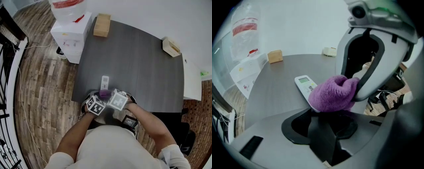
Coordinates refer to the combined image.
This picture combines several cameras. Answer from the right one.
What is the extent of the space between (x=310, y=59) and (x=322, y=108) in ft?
1.441

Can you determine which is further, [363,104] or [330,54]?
[330,54]

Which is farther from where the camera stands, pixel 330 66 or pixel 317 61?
pixel 317 61

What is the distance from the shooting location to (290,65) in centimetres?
27.4

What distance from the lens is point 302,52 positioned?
1.997 ft

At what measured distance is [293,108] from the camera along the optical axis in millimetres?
99

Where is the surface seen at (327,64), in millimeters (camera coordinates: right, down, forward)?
(63, -141, 360)

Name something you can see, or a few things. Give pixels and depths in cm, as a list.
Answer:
- remote (305, 85): 13.4 cm
- cloth (332, 93): 5.5 cm

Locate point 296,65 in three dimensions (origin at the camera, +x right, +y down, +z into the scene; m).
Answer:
(-0.142, -0.117, 0.291)

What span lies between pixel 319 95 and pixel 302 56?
1.775 feet

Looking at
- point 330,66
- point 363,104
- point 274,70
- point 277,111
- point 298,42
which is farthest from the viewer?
point 298,42

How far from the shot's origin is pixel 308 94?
11.4 centimetres

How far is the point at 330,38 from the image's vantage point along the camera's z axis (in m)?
0.673

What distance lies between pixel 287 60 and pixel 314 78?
0.353 m

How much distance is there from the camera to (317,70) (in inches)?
10.18

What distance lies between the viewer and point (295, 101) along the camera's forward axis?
0.114 metres

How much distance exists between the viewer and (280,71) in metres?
0.212

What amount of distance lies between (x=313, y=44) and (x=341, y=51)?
29.33 inches
